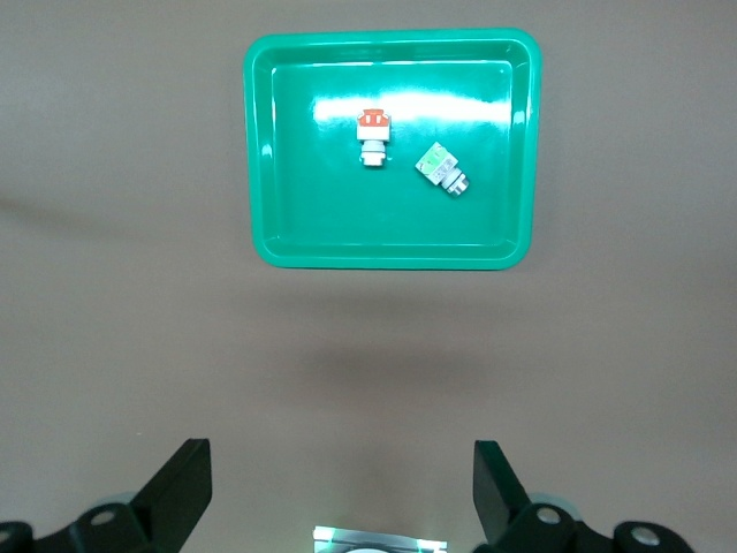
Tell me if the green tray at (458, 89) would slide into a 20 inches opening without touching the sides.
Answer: Yes.
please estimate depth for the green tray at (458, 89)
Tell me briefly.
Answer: In camera coordinates, the green tray at (458, 89) has a depth of 51.5 centimeters.
